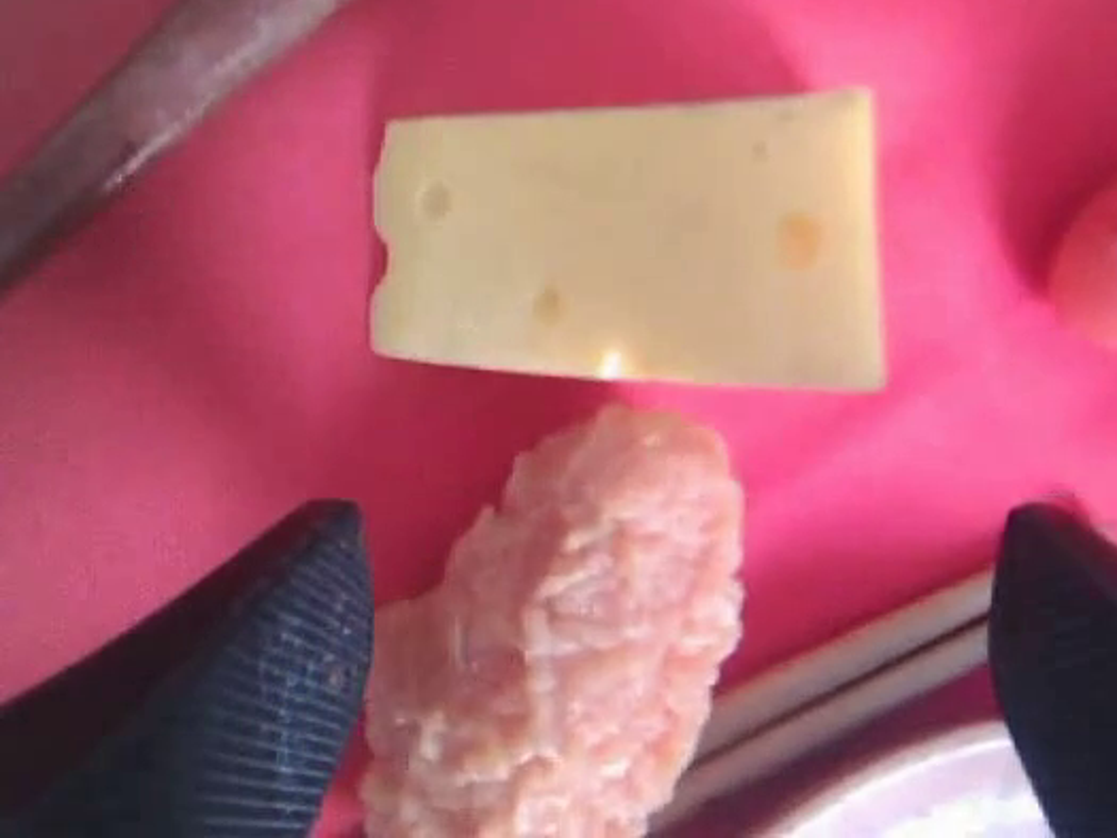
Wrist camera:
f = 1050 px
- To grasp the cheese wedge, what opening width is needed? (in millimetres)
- 31 mm
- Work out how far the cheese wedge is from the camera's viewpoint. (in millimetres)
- 121 mm
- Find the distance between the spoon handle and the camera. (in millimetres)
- 132 mm
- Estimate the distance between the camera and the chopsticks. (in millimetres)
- 149 mm
